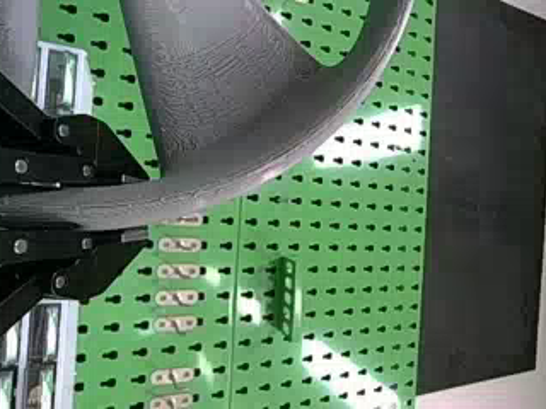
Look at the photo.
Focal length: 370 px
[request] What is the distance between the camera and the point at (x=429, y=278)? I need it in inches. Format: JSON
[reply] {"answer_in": 39.3}
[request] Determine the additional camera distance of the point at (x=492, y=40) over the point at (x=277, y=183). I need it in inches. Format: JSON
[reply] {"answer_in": 12.2}
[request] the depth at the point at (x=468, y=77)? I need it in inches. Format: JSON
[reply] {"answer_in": 41.2}
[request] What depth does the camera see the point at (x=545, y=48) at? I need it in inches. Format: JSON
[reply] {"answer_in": 46.8}
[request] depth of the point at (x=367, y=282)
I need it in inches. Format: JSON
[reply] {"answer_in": 33.6}
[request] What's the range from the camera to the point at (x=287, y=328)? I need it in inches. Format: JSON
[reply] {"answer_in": 28.9}
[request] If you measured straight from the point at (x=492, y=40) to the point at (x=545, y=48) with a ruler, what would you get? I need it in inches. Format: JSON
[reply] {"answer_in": 10.8}
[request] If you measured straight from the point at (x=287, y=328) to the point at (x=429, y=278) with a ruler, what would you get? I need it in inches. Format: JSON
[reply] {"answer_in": 19.1}
